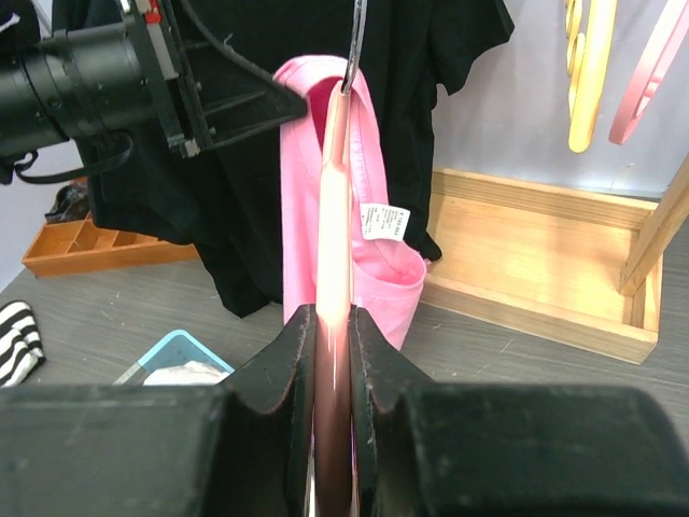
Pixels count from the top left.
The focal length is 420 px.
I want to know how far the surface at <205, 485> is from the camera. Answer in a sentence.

From the viewpoint of this photo, the surface at <205, 485> is 0.033 meters away.

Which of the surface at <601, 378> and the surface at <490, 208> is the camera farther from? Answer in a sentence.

As for the surface at <601, 378> and the surface at <490, 208>, the farther away is the surface at <490, 208>.

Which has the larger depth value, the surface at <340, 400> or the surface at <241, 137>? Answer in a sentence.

Of the pair the surface at <340, 400> and the surface at <241, 137>, the one farther out is the surface at <241, 137>.

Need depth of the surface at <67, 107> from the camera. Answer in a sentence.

In this image, the depth of the surface at <67, 107> is roughly 0.235 meters.

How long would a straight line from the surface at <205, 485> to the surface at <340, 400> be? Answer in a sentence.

The distance separating the surface at <205, 485> and the surface at <340, 400> is roughly 0.083 meters.

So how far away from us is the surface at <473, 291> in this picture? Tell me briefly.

The depth of the surface at <473, 291> is 0.546 meters.

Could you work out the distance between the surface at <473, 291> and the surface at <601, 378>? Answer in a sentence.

A straight line from the surface at <473, 291> to the surface at <601, 378> would be 0.179 meters long.

